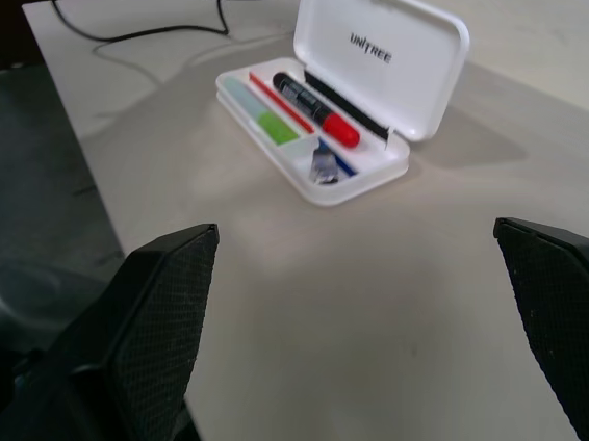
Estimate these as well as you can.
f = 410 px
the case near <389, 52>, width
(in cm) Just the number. 15.2
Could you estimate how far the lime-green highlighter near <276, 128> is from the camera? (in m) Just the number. 0.328
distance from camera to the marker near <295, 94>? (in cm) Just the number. 35.9
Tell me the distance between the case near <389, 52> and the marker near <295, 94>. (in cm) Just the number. 9.2
